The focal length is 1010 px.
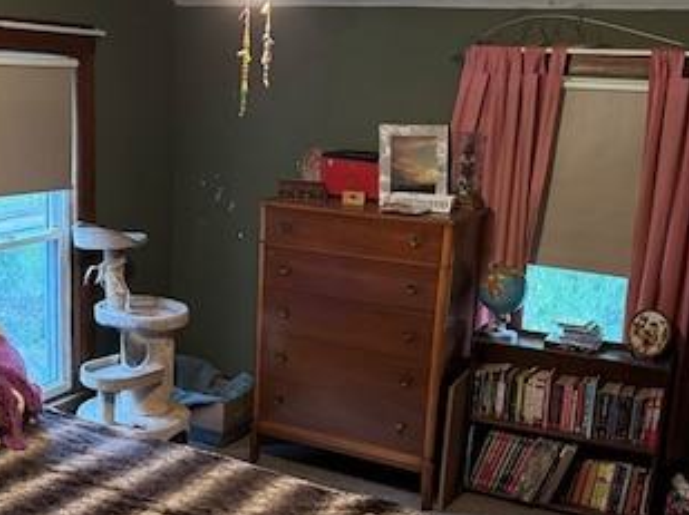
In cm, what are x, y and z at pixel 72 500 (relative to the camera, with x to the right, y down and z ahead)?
(-71, 63, 252)

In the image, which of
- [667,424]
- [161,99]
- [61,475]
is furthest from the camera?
[161,99]

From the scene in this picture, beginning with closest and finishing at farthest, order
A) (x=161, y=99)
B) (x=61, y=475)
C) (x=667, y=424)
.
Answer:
(x=61, y=475), (x=667, y=424), (x=161, y=99)

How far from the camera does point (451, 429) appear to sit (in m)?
3.85

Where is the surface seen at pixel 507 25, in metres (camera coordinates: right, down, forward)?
(0.62, -0.88, 4.06)

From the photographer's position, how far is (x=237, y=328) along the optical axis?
15.5 feet

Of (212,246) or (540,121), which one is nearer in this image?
(540,121)

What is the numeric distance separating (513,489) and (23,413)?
6.47 ft

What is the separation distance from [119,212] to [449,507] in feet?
6.10

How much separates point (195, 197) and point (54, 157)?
917 mm

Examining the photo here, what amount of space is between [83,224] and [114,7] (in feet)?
2.92

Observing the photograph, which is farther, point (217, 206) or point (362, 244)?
point (217, 206)

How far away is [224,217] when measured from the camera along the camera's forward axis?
464 centimetres

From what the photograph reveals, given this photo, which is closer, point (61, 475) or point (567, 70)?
point (61, 475)

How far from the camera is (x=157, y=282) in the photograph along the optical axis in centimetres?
467

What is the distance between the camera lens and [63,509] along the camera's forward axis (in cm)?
246

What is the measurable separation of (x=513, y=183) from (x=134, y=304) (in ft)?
5.20

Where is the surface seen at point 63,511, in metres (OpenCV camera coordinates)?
(-0.71, 0.64, 2.45)

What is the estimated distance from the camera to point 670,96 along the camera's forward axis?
12.4ft

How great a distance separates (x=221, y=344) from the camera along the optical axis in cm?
478

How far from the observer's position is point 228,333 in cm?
474

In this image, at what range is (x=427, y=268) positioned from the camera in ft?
12.2

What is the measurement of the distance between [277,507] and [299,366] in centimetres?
145
